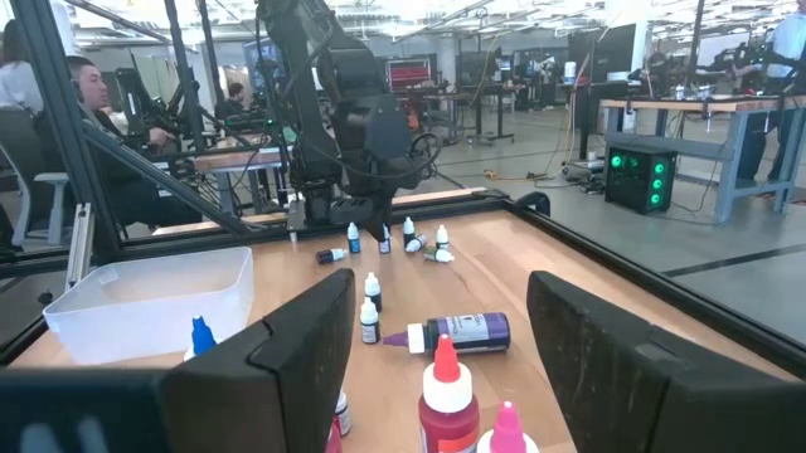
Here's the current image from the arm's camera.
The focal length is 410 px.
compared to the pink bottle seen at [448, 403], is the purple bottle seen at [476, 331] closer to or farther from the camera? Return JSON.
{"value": "farther"}

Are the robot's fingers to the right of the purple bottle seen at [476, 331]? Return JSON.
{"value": false}

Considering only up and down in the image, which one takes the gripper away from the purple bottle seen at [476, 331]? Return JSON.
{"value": "up"}

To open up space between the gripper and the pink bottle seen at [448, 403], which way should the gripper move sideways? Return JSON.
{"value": "left"}

